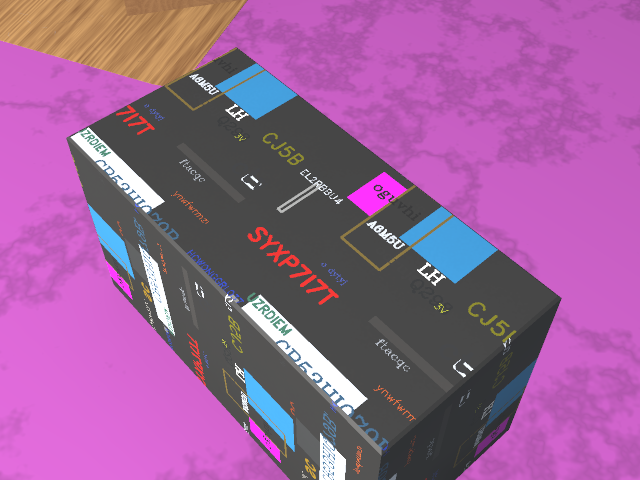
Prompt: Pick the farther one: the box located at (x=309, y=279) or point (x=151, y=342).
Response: Point (x=151, y=342).

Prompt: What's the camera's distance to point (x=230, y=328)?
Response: 0.208 m.

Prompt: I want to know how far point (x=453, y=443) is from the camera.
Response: 0.213 m.

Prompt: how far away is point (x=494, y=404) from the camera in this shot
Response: 0.219 m.

